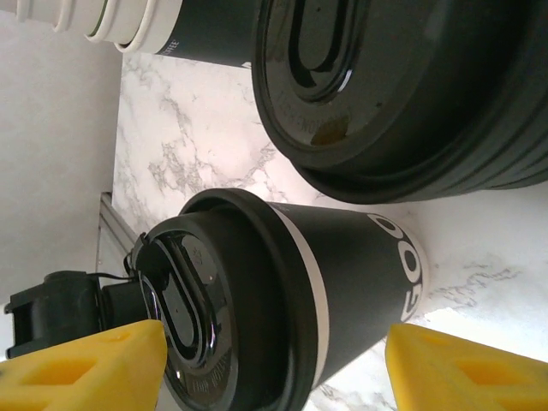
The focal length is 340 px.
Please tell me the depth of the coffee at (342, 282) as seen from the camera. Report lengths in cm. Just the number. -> 11.3
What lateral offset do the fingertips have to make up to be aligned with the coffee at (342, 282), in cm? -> right by 2.2
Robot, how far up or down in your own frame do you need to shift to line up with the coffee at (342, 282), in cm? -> up by 0.2
